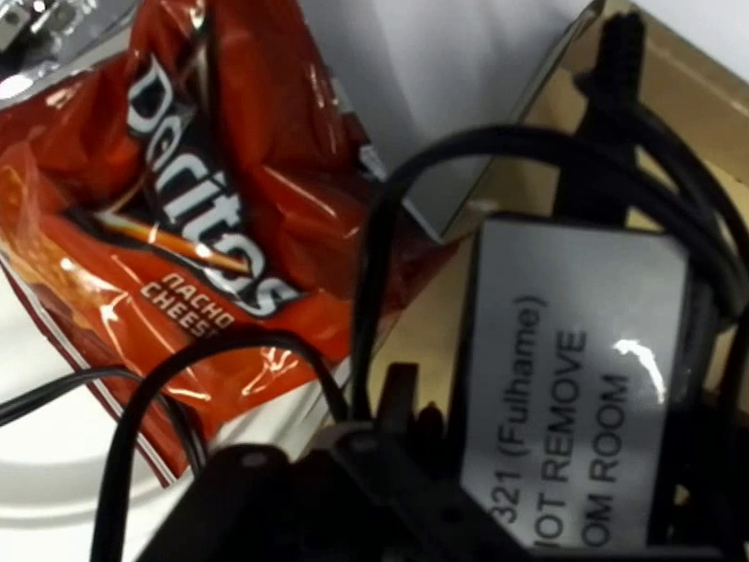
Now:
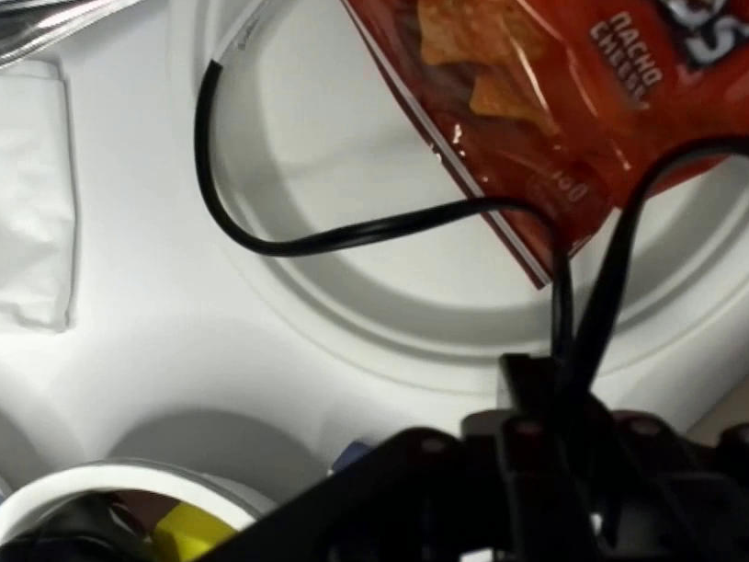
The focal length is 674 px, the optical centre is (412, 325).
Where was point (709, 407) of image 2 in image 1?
hidden
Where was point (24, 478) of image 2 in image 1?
out of view
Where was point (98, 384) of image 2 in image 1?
out of view
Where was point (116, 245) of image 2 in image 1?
out of view
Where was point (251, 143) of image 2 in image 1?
out of view
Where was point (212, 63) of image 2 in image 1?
out of view
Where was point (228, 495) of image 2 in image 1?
out of view
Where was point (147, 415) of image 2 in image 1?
out of view
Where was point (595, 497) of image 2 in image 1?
on the gripper
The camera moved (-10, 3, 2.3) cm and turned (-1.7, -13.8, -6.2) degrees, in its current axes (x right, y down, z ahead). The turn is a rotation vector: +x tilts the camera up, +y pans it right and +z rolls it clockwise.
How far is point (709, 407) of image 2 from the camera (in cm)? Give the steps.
Match in image 1: hidden, so can't triangulate
Estimated depth ≈ 23.9 cm
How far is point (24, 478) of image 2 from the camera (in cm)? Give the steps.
Match in image 1: out of view, so can't triangulate
Estimated depth ≈ 30.8 cm
